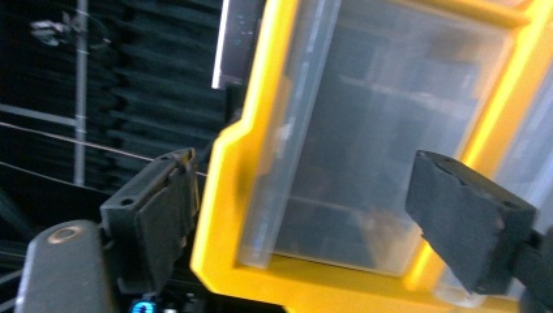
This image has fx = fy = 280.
How much farther point [129, 50] is than point [292, 264] from the camera: 172.8 centimeters.
From where the picture was taken, point [73, 191] is about 112.5 centimeters away.
The distance between the lens and point [522, 252] is 6.4 centimeters.
